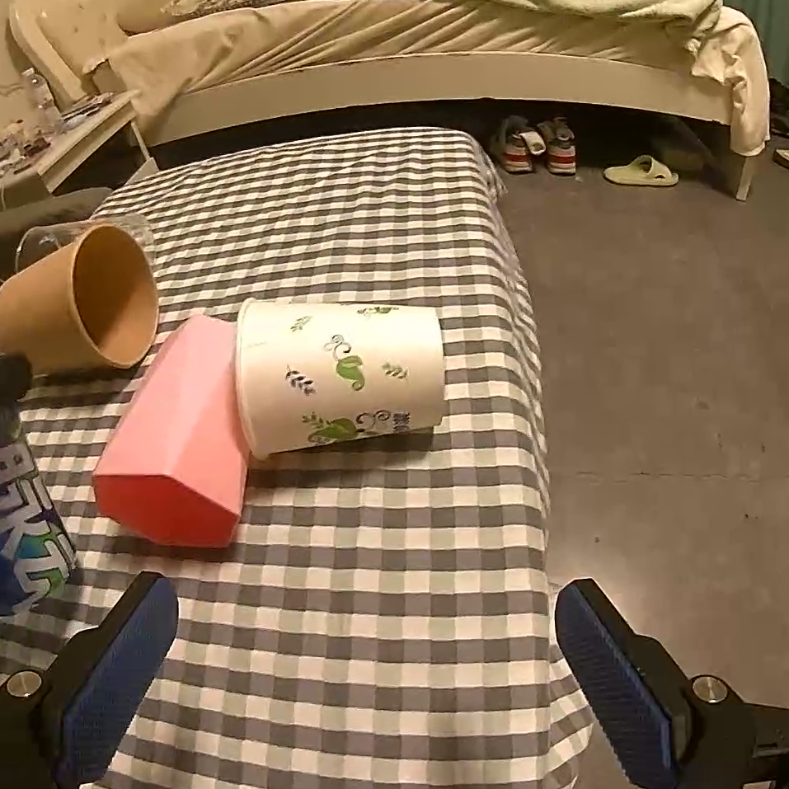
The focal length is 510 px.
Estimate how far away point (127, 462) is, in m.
0.175
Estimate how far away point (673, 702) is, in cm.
6.4
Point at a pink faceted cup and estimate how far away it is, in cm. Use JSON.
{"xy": [177, 439], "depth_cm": 18.1}
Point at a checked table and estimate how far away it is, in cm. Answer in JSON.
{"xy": [350, 217], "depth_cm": 34.5}
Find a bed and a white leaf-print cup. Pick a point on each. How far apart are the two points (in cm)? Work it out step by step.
Bed: at (410, 25), depth ≈ 95.3 cm
White leaf-print cup: at (343, 379), depth ≈ 19.3 cm
Gap across the image ≈ 101.1 cm
Depth gap = 95.3 - 19.3 = 76.0 cm
Total distance = sqrt(gap across the image^2 + depth gap^2) = sqrt(101.1^2 + 76.0^2) = 126.5 cm
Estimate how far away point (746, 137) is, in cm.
92.0
